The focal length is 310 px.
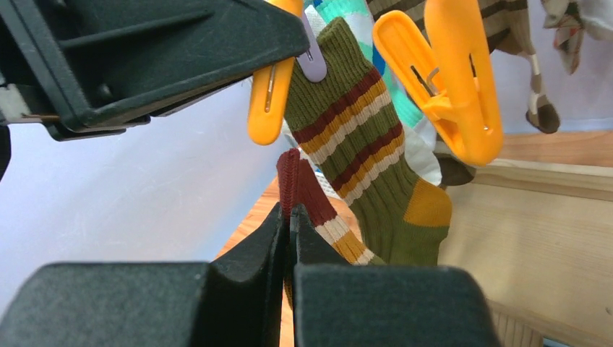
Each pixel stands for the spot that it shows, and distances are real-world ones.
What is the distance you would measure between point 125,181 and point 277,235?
61.0 centimetres

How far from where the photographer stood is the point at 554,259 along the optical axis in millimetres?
376

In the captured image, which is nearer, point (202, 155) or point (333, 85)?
point (333, 85)

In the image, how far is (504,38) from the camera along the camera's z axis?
35.2cm

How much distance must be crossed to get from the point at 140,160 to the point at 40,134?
0.163m

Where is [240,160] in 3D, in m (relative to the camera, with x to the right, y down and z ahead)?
(-0.163, -0.030, 0.804)

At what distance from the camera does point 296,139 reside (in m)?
0.198

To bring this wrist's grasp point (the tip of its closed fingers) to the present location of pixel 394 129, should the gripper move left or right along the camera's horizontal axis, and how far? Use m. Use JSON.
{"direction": "right", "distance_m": 0.070}

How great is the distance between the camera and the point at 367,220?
0.803ft

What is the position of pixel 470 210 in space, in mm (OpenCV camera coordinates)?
(260, 60, 479)

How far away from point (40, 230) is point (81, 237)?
6.0 centimetres

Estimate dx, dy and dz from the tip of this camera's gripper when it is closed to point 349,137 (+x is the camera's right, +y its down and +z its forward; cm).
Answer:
(3.7, -4.2, 5.9)

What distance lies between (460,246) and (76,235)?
0.642 meters

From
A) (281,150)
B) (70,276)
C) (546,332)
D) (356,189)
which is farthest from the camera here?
(281,150)

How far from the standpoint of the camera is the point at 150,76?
0.346 feet

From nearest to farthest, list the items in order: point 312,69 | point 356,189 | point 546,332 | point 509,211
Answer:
1. point 312,69
2. point 356,189
3. point 546,332
4. point 509,211

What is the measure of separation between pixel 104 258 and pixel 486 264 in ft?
2.120

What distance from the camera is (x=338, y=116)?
20.1cm

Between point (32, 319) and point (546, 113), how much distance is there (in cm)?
47.9

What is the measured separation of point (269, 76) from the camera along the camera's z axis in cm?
12.3

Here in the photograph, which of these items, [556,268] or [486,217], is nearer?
[556,268]

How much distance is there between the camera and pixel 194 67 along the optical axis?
108 mm

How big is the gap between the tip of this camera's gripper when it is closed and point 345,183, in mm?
75

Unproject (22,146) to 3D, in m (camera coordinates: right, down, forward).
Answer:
(-0.452, -0.041, 0.495)

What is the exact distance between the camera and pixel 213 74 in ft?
0.358

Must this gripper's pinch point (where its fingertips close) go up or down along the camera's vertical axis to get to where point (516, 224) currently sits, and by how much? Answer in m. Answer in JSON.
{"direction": "down", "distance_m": 0.054}

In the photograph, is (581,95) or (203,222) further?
(203,222)
